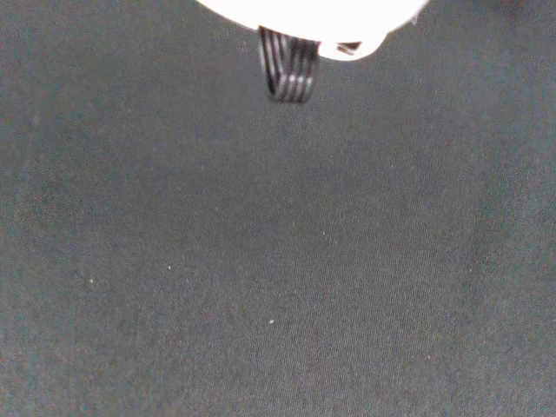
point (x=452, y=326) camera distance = 213 mm
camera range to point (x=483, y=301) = 213 mm
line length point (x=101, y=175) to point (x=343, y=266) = 108 mm
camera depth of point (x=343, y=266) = 217 mm
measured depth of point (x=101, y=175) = 224 mm
